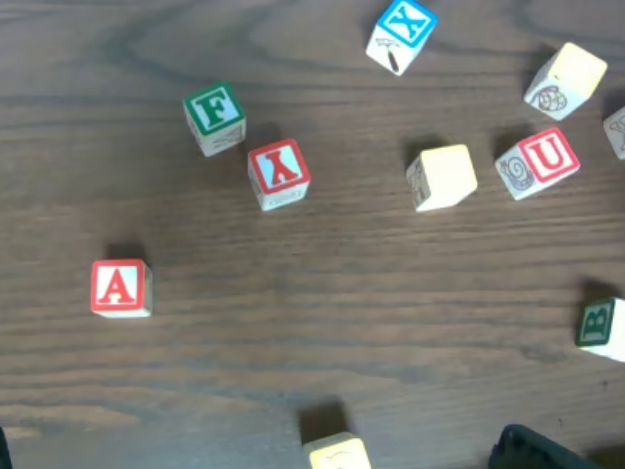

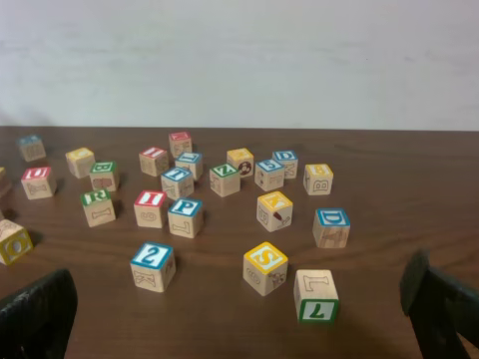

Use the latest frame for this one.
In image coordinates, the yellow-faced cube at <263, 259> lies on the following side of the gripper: right.
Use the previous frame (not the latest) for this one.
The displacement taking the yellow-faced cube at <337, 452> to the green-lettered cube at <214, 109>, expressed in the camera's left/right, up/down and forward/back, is 0.070 m left, 0.200 m up and 0.039 m forward.
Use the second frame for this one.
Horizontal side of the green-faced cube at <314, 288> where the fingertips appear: left
